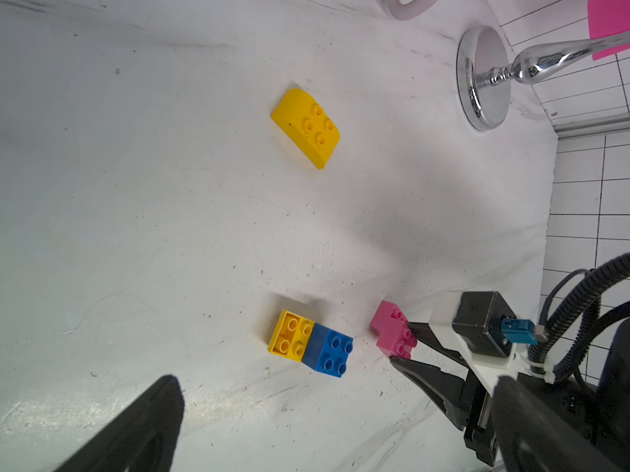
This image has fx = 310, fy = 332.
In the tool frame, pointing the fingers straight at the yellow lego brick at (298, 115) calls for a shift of 3 centimeters to the left and 4 centimeters up.
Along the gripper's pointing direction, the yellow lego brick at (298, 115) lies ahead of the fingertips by 20 centimeters.
